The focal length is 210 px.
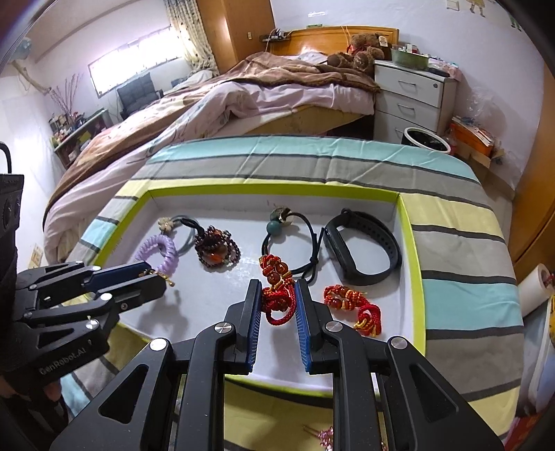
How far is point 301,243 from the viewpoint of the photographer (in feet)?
0.59

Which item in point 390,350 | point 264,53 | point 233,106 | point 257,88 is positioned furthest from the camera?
point 264,53

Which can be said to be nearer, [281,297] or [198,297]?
[281,297]

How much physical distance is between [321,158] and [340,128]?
1.08m

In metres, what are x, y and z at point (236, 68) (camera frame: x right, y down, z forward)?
(-0.391, -1.614, 1.612)

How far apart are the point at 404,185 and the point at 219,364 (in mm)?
242

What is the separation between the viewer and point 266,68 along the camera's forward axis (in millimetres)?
1367

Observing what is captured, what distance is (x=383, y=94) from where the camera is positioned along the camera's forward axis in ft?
2.84

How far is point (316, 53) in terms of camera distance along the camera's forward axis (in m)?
1.25

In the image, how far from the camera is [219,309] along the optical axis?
151 mm

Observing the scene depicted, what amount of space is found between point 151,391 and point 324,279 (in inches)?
5.31

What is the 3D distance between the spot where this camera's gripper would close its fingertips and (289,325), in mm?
29

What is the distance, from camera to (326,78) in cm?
82.3

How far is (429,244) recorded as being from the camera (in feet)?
0.51

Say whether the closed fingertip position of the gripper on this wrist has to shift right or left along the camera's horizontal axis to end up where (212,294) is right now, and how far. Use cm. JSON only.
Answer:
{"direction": "left", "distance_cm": 5.2}

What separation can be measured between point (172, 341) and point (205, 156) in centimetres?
27.8

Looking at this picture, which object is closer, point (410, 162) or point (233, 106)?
point (410, 162)

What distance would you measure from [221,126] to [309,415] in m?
0.81

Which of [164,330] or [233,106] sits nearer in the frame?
[164,330]

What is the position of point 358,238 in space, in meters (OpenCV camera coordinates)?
(0.071, 0.004, 0.173)

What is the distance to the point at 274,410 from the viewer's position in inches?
3.95

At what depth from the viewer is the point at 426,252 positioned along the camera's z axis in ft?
0.50

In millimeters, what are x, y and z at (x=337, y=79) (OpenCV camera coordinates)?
(305, -758, 826)

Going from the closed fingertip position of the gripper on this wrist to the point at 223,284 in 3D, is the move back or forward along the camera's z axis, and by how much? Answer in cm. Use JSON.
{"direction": "forward", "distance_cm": 3.5}

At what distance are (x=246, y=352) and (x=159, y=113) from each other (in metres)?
1.41

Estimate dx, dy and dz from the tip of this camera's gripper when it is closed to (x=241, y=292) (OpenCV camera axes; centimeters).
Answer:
(-2.8, 0.9, 2.9)

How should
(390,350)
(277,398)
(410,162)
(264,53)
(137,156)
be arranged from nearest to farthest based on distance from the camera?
(390,350) < (277,398) < (410,162) < (137,156) < (264,53)
